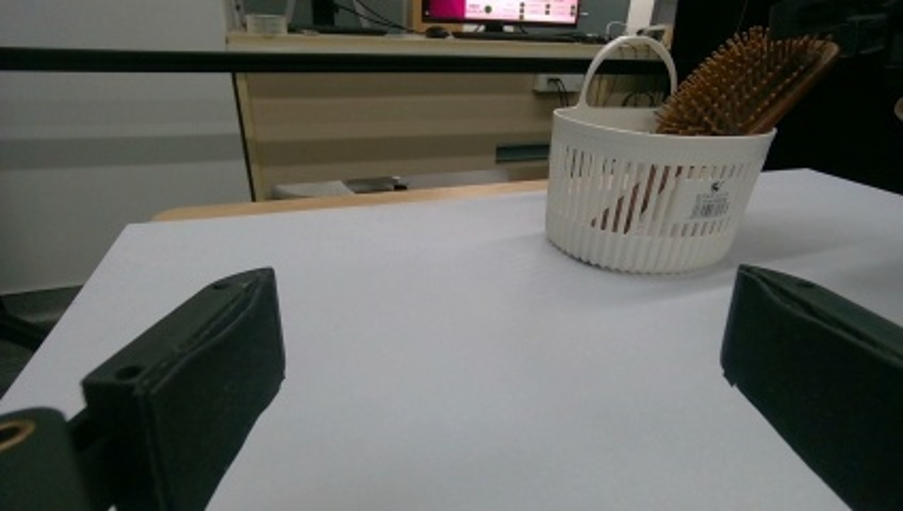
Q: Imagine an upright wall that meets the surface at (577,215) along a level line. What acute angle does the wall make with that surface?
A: 2 degrees
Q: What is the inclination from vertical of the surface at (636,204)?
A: 2 degrees
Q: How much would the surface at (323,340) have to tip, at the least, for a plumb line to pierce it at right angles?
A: 0 degrees
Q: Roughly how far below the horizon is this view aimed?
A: 26 degrees
